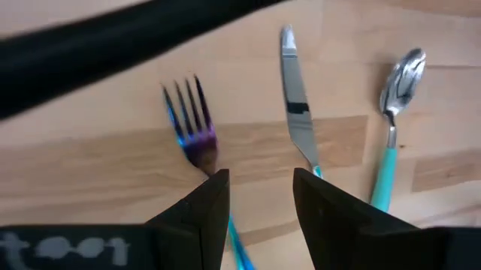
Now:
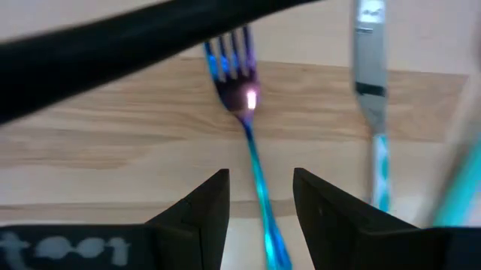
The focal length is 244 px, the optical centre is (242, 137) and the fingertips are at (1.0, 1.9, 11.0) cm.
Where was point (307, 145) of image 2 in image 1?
[261, 184]
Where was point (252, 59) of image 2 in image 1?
[210, 120]
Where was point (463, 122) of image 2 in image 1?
[371, 148]
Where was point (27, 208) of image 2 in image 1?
out of view
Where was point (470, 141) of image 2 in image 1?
[380, 160]
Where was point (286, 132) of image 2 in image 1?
[243, 177]
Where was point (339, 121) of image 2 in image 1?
[281, 161]
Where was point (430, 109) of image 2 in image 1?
[346, 142]
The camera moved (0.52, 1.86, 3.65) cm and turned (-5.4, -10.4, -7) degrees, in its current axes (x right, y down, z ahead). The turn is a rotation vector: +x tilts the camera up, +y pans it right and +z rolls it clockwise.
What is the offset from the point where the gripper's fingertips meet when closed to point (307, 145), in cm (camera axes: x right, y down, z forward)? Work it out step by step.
Match in image 1: (261, 184)
Lens distortion: small
With the camera's turn undone = (261, 184) rotated by (5.4, 10.4, 7) degrees = (301, 166)
Disparity in y = 166 − 145 = 21 px
Pixels from centre = 166 − 137 = 29 px
Depth = (focal length × move down − pixels from centre × move ahead) ÷ disparity = (244 × 1.86 − 29 × 3.65) ÷ 21 = (453.84 − 105.85) ÷ 21 = 347.99 ÷ 21 = 16.6 cm
Right of the camera = (x − centre x) × depth ÷ focal length = (307 − 242) × 16.6 ÷ 244 = 4.4 cm
Down from the camera = (y − centre y) × depth ÷ focal length = (145 − 137) × 16.6 ÷ 244 = 0.5 cm
From the fingertips = (right, down, depth) − fingertips = (4.4, 0.5, 16.6) − (1.0, 1.9, 11.0) = (3.4, -1.4, 5.6) cm
If I closed now, would that point be between the fingertips? no
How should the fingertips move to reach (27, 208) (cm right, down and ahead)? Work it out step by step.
Match in image 1: out of view, so can't triangulate
Depth ≈ 15.1 cm
Right of the camera ≈ -13.5 cm
Down from the camera ≈ 4.4 cm
From the fingertips = (right, down, depth) − fingertips = (-13.5, 4.4, 15.1) − (1.0, 1.9, 11.0) = (-14.5, 2.5, 4.1) cm
If I closed now, would that point be between the fingertips? no
